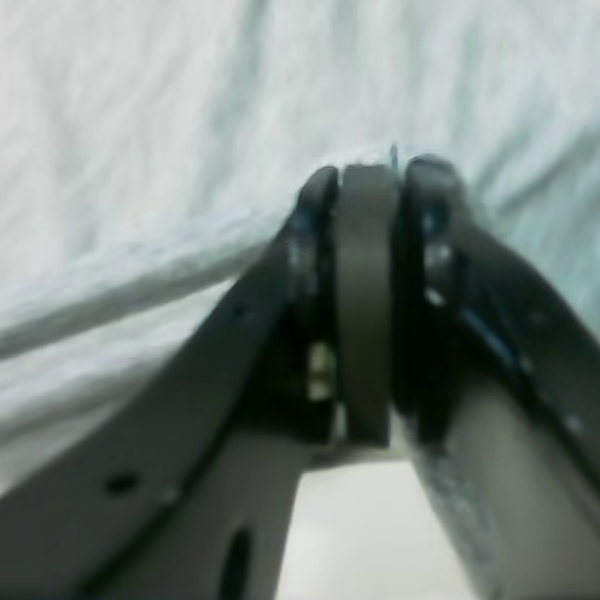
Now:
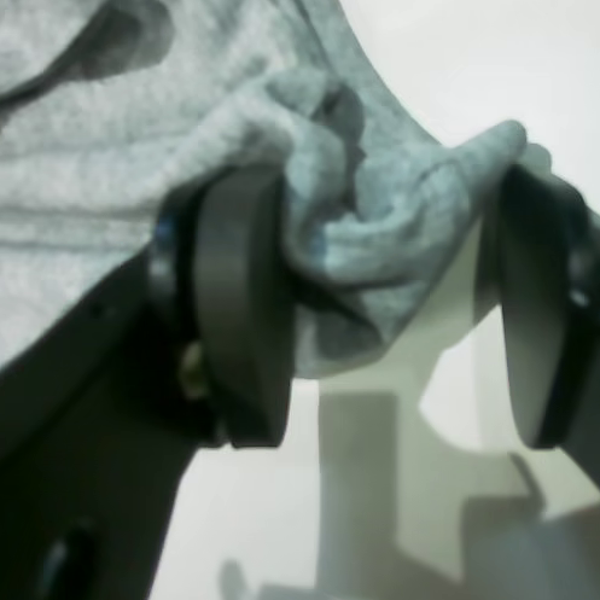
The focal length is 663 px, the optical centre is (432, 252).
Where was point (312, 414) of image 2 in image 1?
hidden
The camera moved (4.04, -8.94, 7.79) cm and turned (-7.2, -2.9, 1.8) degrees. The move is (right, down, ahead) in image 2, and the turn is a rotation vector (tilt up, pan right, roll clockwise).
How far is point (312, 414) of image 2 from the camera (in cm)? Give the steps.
Same point in image 1: hidden, so can't triangulate
Depth by eye ~ 15.2 cm
